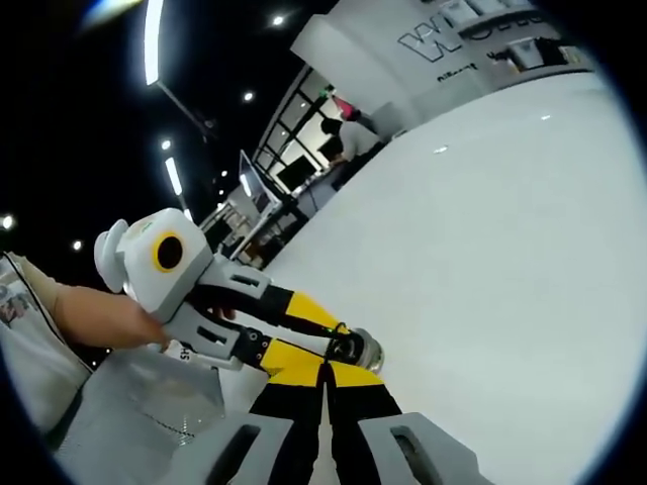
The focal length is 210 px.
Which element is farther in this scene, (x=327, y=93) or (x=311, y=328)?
(x=327, y=93)

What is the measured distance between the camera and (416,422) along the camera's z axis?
48 millimetres

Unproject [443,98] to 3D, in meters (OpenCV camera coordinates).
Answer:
(0.601, -0.816, 0.744)

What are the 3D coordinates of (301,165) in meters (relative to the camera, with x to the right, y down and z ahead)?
(-0.323, -1.236, 2.662)

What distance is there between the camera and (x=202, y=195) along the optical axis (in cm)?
399.5

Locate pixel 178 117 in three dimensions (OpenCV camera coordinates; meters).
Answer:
(-1.835, -1.743, 1.754)

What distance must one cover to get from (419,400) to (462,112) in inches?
33.46

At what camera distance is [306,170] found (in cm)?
268.8

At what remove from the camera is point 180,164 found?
2.585 m

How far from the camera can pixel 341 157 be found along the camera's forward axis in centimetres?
210.1

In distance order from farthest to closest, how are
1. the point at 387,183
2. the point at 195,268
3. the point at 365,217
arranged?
the point at 387,183
the point at 365,217
the point at 195,268

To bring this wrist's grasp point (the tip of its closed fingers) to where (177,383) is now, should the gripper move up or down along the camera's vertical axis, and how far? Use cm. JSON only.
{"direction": "down", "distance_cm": 13.3}

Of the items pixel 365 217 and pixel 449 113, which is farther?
pixel 449 113

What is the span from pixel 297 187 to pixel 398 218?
8.306ft

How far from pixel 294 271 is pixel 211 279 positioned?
0.862 ft

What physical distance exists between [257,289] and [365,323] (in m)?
0.095

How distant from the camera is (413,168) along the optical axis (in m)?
0.400

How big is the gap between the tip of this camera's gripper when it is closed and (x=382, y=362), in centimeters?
3.7

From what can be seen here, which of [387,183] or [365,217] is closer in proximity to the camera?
[365,217]

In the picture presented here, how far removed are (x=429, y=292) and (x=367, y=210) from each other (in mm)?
275

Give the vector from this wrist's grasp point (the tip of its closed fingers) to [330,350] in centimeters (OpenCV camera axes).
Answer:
(-0.1, 0.6, 2.1)

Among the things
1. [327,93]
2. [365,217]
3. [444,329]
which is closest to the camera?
[444,329]

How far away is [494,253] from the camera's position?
4.96 inches

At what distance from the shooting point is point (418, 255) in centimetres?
19.6

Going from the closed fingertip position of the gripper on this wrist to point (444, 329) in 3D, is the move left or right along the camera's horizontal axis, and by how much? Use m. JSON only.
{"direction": "right", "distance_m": 0.073}

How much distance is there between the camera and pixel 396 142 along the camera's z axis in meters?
0.843

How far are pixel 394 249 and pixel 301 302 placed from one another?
0.133 meters
